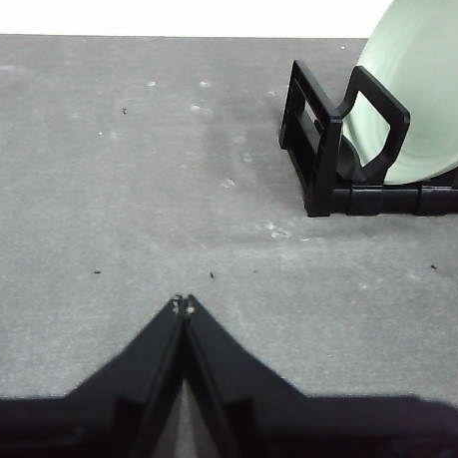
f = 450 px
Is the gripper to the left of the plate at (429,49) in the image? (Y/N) Y
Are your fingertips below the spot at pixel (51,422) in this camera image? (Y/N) N
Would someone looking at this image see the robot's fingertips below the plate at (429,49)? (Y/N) Y
